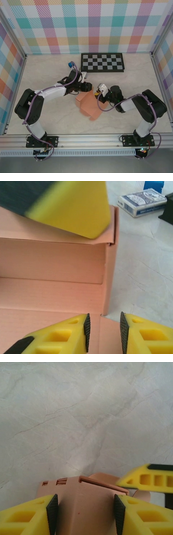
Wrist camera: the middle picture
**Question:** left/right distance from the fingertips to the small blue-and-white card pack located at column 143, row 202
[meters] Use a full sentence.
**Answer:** The horizontal offset in the image from the tool tip to the small blue-and-white card pack located at column 143, row 202 is 0.075m right.

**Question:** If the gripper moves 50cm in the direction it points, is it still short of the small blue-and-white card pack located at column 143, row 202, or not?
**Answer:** No

